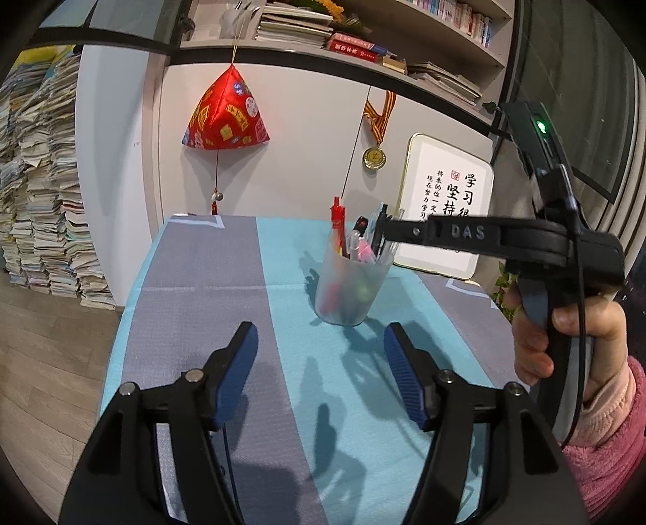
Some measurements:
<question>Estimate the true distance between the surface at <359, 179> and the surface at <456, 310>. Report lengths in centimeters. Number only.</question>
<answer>46.1</answer>
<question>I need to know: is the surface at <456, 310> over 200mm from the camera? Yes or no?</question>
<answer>yes</answer>
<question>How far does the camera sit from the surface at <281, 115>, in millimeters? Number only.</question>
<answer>513</answer>
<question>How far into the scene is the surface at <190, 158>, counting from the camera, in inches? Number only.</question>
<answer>20.5</answer>
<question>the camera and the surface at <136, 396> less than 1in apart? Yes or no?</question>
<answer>no</answer>
